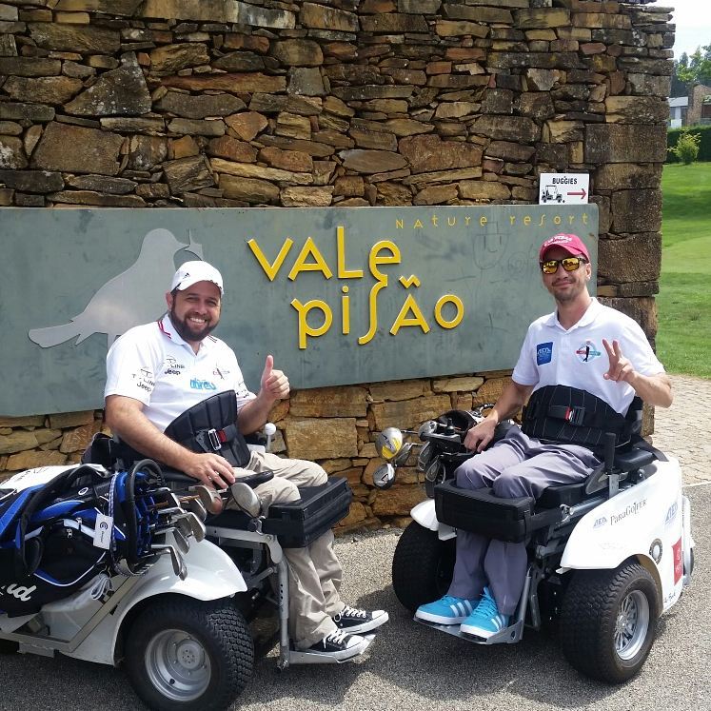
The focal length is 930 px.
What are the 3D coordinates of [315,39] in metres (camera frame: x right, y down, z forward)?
(-0.22, -1.77, 5.20)

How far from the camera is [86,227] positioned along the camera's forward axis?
4.76 m

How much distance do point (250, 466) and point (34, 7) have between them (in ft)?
8.31

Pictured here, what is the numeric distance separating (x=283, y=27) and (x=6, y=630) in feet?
11.1

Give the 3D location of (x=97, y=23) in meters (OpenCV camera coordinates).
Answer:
(-1.31, -1.69, 4.71)

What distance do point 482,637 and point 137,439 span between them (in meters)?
1.56

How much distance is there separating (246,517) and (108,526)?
0.61m

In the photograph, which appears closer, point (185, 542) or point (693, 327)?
point (185, 542)

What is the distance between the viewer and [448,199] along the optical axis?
570 cm

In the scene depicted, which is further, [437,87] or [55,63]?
[437,87]

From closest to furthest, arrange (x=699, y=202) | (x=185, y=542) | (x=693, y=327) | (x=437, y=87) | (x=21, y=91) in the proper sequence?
(x=185, y=542) → (x=21, y=91) → (x=437, y=87) → (x=693, y=327) → (x=699, y=202)

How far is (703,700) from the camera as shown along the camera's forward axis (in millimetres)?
3658

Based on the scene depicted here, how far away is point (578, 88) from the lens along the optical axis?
19.2 feet

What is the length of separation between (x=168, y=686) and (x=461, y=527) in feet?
4.36

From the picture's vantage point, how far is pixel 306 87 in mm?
5230

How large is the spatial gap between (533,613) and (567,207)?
2978 millimetres

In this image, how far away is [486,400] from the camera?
19.6 ft

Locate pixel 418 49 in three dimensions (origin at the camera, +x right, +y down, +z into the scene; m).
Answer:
(0.37, -1.80, 5.45)

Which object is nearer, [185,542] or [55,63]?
[185,542]

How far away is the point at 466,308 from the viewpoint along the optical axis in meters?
5.79

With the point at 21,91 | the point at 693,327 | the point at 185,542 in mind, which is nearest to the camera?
the point at 185,542

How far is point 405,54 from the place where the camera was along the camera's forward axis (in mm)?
5434

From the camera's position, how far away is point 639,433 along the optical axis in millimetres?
4273
